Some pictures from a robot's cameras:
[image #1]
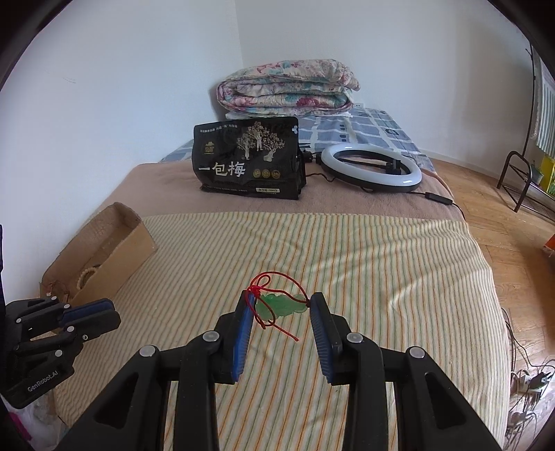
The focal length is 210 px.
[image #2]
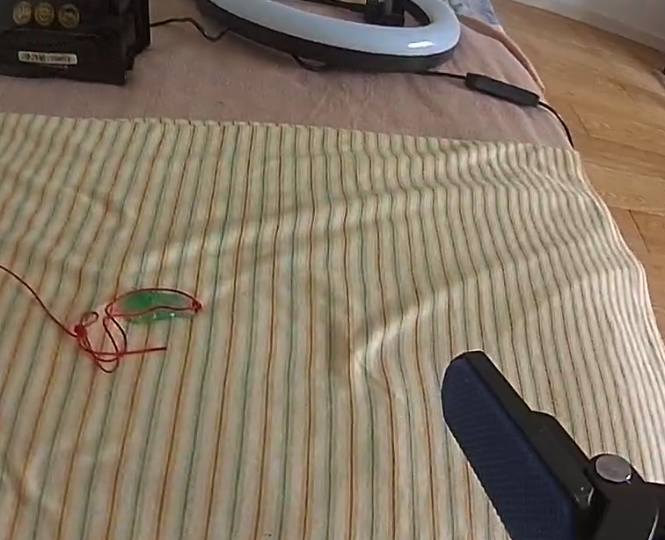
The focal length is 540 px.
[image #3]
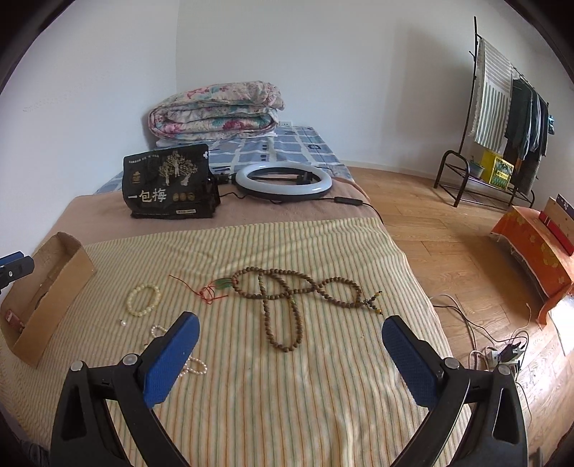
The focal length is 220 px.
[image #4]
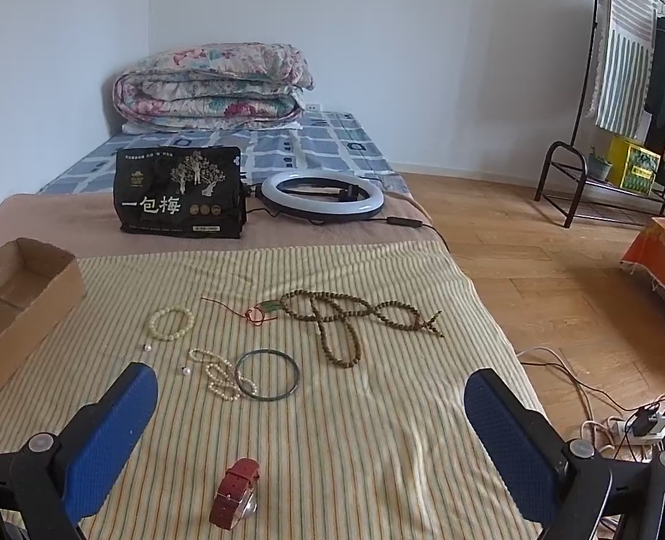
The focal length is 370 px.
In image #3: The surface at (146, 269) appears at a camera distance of 31.9 cm.
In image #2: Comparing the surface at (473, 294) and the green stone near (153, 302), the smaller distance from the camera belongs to the green stone near (153, 302).
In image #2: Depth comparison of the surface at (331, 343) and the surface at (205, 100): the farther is the surface at (205, 100).
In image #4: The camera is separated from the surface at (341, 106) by 171.8 cm.
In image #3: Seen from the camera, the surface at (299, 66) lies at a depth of 114.6 cm.
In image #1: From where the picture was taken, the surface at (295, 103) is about 93.8 cm away.
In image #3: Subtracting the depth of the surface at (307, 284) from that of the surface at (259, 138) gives 73.1 cm.
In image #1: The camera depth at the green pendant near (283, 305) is 12.8 cm.
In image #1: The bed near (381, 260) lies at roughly 26.9 cm from the camera.
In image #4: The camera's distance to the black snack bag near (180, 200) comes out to 58.5 cm.
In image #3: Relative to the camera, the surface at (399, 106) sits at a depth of 132.1 cm.
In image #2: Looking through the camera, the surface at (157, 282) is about 24.7 cm away.
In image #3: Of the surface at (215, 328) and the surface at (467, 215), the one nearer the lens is the surface at (215, 328).
